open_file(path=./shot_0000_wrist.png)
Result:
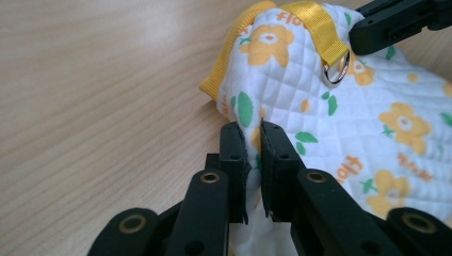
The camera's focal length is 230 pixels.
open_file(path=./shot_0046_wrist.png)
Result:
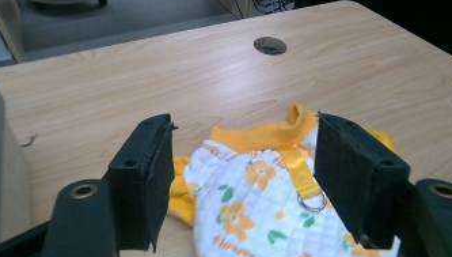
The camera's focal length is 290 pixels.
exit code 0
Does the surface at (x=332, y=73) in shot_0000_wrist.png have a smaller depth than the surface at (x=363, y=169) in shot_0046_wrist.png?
no
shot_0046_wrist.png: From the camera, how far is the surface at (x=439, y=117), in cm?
35.2 centimetres
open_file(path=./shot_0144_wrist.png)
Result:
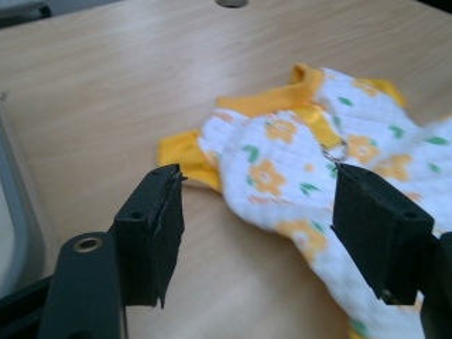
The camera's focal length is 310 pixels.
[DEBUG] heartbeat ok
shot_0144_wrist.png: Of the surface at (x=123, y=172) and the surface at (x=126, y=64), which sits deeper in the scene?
the surface at (x=126, y=64)
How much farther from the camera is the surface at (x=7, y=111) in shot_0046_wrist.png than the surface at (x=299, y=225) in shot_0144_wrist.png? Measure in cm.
12.8 centimetres
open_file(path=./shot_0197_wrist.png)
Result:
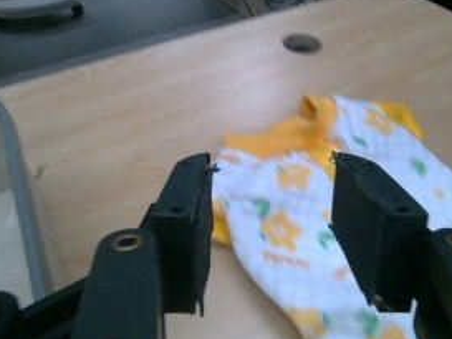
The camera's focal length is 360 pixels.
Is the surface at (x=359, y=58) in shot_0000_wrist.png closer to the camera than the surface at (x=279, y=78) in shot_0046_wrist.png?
yes
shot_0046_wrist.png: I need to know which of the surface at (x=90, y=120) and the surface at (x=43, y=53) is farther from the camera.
the surface at (x=43, y=53)
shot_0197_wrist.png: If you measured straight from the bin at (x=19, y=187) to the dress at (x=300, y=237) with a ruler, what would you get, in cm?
16.9 centimetres
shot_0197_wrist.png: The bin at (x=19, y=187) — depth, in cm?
17.7 centimetres
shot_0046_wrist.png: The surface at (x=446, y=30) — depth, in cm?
86.7 centimetres
